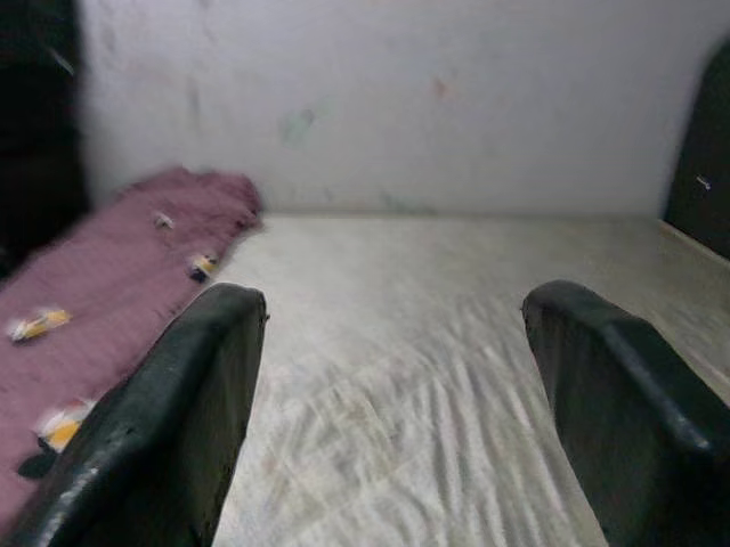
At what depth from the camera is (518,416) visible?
2.195 feet

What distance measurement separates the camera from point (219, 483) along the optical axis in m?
0.08

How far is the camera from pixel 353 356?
798 millimetres

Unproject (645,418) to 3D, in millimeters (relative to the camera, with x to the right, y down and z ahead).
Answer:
(38, 21, 64)

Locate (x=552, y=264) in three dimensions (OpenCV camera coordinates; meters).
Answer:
(0.454, -0.008, 1.127)

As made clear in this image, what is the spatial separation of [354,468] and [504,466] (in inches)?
7.55

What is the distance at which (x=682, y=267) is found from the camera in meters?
1.11

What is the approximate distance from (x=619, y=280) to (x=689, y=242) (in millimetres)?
363

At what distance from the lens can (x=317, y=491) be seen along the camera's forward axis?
55.7 centimetres

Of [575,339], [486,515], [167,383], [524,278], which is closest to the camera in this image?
[167,383]

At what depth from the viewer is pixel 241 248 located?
121.8 cm

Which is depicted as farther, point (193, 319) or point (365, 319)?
point (365, 319)

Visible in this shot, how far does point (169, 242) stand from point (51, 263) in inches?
10.10

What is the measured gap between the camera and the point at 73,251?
110.4cm

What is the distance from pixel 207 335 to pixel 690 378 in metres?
0.07

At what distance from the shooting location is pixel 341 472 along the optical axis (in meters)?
0.58

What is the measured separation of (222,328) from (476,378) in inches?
28.31

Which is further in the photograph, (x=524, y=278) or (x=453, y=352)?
(x=524, y=278)

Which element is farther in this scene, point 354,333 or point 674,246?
point 674,246

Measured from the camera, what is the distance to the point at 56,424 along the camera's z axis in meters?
0.63

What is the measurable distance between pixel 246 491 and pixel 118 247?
79.1 cm

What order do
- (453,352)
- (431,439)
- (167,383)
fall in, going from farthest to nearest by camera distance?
1. (453,352)
2. (431,439)
3. (167,383)

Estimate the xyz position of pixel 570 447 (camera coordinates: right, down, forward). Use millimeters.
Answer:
(38, 33, 86)
